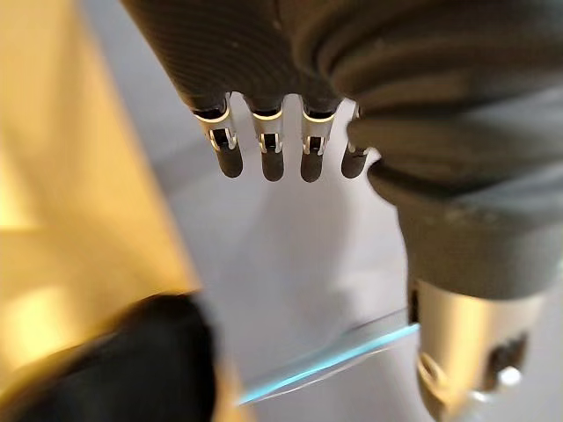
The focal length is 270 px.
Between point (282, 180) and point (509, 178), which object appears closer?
point (509, 178)

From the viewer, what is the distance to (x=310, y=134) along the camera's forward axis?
13.1 centimetres

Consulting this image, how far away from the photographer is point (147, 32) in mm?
60

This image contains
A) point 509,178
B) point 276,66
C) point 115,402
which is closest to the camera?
point 509,178

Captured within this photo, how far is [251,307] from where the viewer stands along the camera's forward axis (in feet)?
2.101

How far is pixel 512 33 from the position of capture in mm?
39

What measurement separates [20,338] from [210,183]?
501mm

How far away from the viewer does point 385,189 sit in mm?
61

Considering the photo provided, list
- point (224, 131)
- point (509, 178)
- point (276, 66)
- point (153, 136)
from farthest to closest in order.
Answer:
point (153, 136) → point (224, 131) → point (276, 66) → point (509, 178)

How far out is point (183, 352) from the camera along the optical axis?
0.733 ft

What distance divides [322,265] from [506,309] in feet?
1.952

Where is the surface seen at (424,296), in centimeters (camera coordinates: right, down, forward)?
(3.2, 1.8, 6.4)

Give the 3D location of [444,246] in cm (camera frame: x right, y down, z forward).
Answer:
(3.2, 0.6, 5.4)

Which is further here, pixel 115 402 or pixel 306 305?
pixel 306 305

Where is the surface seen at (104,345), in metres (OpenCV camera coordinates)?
(-0.128, 0.088, 0.185)

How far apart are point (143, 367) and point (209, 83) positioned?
0.664ft

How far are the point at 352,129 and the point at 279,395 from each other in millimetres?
735

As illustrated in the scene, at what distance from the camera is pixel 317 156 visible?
15.2 centimetres

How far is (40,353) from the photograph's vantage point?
15.3cm

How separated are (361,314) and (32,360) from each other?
0.608 m

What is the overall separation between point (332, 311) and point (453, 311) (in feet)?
2.043

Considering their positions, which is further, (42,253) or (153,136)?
(153,136)

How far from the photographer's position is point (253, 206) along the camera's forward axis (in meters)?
0.635
